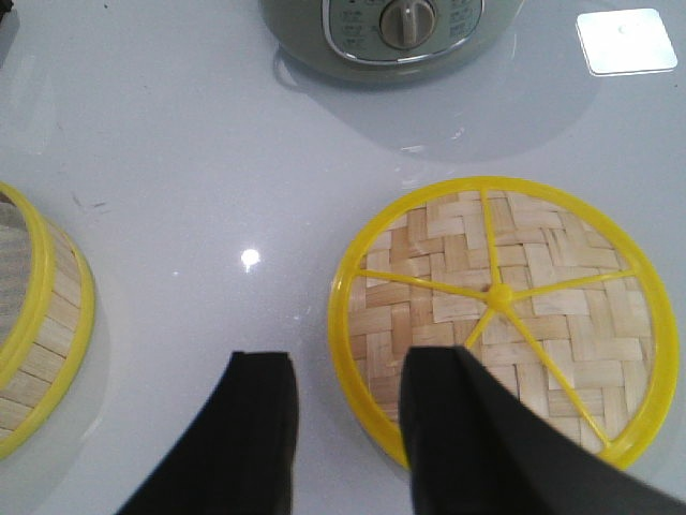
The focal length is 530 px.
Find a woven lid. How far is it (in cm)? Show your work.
Pixel: (506, 268)
Endpoints: (331, 317), (673, 324)
Span in pixels = sqrt((673 - 331)^2 + (324 - 317)^2) = 342 px
Actual span ≈ 21.6 cm
Distance = focal length * actual span / span in pixels = 530 * 21.6 / 342 = 33.5 cm
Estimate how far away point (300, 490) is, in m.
0.327
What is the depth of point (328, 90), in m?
0.487
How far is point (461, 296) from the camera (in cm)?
33.5
